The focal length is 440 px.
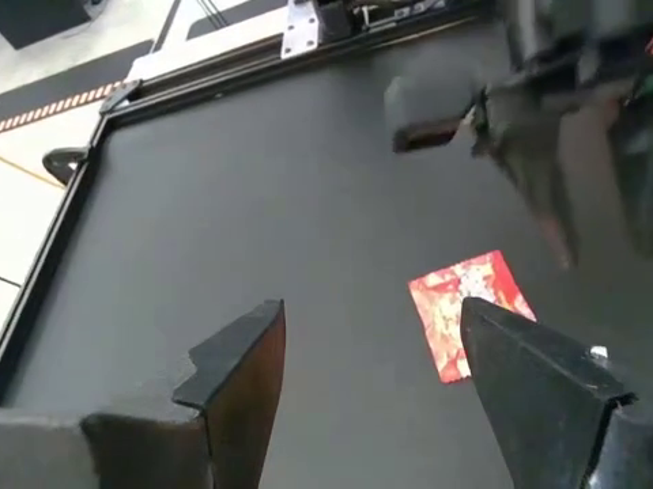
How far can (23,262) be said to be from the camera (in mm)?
2069

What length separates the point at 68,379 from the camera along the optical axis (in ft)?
1.369

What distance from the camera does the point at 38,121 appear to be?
9.691 feet

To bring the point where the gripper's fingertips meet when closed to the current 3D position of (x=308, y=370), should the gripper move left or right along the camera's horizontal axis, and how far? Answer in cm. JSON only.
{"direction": "left", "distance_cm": 2.6}

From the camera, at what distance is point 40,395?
417mm

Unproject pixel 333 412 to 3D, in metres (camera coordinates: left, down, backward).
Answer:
(-0.006, 0.120, -0.313)

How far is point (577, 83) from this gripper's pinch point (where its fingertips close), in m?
0.172

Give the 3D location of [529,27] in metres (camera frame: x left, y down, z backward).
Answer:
(-0.094, -0.100, -0.201)

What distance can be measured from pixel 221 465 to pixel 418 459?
24.7 cm

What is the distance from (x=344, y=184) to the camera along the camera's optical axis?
17.08 inches

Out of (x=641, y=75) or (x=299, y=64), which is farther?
(x=299, y=64)

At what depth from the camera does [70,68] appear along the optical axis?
3305mm

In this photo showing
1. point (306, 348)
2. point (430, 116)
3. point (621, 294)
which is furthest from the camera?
point (306, 348)

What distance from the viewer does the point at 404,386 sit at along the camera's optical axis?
0.305 metres

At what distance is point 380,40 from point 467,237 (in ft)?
1.021

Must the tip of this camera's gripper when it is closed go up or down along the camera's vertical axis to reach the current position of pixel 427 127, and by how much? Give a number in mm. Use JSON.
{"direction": "up", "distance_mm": 72}

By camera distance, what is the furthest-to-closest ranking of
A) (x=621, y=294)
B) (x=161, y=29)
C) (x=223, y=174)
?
(x=161, y=29), (x=223, y=174), (x=621, y=294)

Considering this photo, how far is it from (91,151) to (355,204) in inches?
16.35

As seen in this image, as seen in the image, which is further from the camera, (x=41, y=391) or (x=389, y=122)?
(x=41, y=391)

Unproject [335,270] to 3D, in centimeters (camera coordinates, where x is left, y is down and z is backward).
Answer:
(-0.8, 2.3, -38.1)

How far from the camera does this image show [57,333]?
459 millimetres

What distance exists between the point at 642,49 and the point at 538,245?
6.44 inches

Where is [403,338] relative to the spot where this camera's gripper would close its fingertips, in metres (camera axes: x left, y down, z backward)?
(-0.045, 0.050, -0.216)

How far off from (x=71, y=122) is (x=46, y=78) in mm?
939

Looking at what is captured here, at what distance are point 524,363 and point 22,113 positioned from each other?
387.2 centimetres

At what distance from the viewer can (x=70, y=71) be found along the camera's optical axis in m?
3.271

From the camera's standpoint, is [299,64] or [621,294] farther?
[299,64]
